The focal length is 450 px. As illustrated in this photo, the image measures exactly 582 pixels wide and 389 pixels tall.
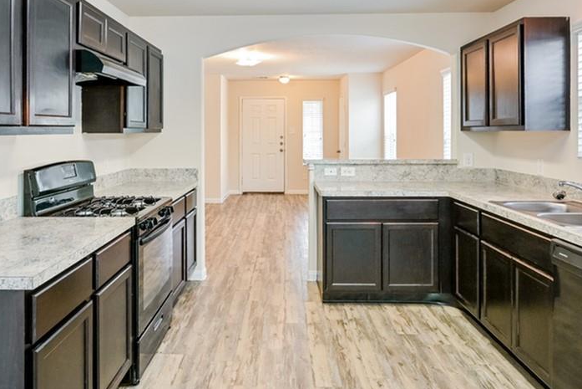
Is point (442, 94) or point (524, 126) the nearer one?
point (524, 126)

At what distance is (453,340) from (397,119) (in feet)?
17.8

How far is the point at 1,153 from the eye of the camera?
240cm

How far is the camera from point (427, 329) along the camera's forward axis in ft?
10.5

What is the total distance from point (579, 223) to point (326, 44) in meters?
4.32

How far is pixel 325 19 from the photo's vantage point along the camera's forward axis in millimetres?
4059

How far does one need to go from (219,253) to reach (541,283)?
3598 mm

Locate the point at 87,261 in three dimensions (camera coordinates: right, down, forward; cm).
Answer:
(-82, 27, 183)

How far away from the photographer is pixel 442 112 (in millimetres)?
5761

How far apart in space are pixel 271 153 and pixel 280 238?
14.7 feet

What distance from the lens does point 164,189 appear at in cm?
362

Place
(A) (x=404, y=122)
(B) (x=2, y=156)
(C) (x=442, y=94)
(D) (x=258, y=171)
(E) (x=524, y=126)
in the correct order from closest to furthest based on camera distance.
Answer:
(B) (x=2, y=156) → (E) (x=524, y=126) → (C) (x=442, y=94) → (A) (x=404, y=122) → (D) (x=258, y=171)

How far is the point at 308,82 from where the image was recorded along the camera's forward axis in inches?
394

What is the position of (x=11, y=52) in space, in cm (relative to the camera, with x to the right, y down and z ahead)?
(-116, -59, 186)

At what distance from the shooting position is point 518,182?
11.9 ft

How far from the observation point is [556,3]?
10.4 feet

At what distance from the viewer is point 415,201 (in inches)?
139

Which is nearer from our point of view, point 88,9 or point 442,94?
point 88,9

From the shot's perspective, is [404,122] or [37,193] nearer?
[37,193]

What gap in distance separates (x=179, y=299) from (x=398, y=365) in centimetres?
190

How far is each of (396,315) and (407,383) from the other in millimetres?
972

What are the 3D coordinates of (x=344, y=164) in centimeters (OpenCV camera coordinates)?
(48, -27, 410)

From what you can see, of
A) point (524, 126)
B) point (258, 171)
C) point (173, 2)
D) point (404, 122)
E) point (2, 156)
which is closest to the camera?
point (2, 156)
